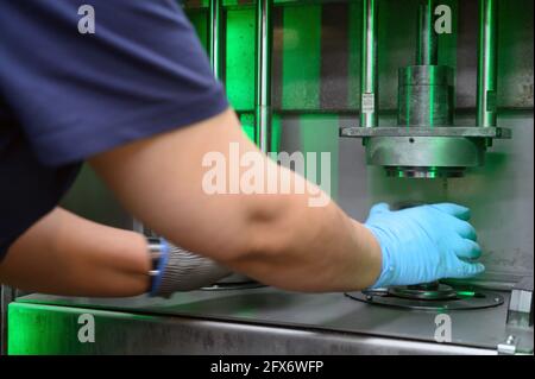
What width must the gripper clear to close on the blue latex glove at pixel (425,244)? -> 0.12 m.
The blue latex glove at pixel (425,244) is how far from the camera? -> 1.59 m.
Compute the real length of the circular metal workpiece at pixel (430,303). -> 0.26 m.
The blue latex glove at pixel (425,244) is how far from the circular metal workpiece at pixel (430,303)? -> 0.14 m.
